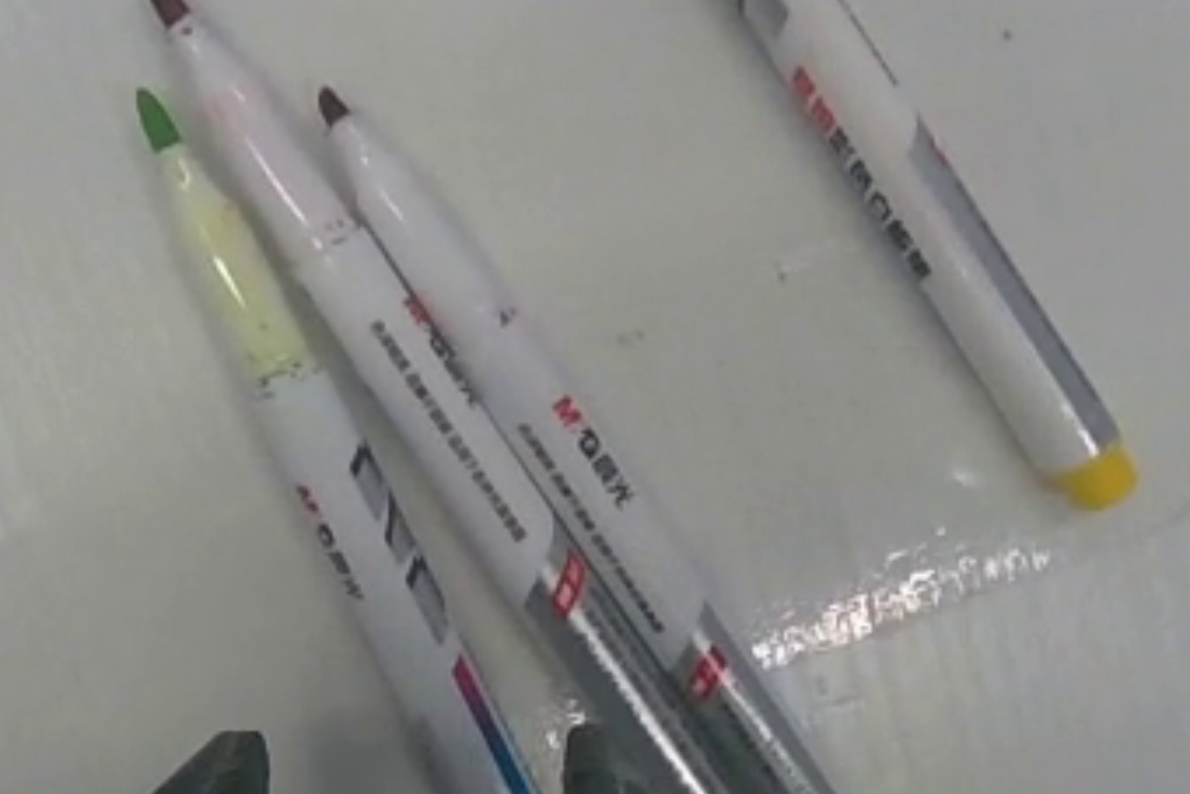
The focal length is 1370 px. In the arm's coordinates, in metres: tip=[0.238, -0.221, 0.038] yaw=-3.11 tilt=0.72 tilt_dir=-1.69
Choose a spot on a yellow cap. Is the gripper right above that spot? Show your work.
Yellow cap: at (1107, 480)
Where the gripper would land: (400, 710)
Gap right in the picture ~ 0.087 m
Gap up in the picture ~ 0.028 m
Picture right, in the arm's axes = (cos(yaw), sin(yaw)) = (cos(-3.11), sin(-3.11)) = (-1.000, -0.032)
Picture up, in the arm's axes = (-sin(yaw), cos(yaw)) = (0.032, -1.000)
Move = gap right * picture right + gap up * picture up = 0.087 * (-1.000, -0.032) + 0.028 * (0.032, -1.000) = (-0.086, -0.031) m
Target = tip + move = (0.238, -0.221) + (-0.086, -0.031) = (0.152, -0.252) m
Distance to move = sqrt((-0.086)**2 + (-0.031)**2) = 0.091 m
Lined up (within 0.02 m)? 0.091 >= 0.02, so no
